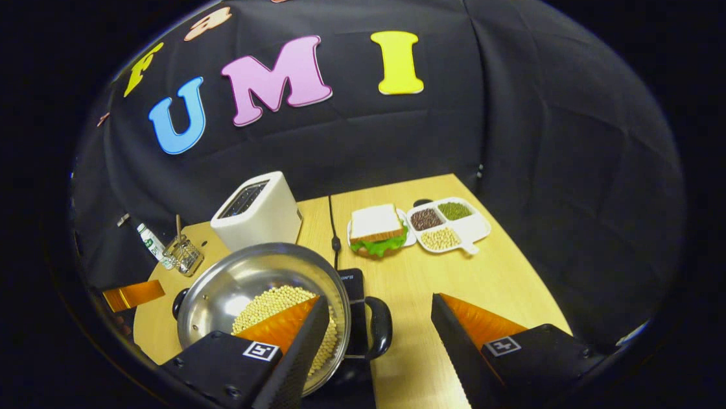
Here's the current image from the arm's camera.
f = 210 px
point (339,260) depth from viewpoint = 40.4 cm
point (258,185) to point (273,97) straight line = 36.6 cm
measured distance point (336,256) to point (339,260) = 2.6 cm
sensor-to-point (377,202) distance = 56.7 cm
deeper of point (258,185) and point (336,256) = point (258,185)
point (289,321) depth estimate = 10.0 cm
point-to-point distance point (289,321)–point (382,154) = 71.5 cm
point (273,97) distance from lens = 56.4 cm
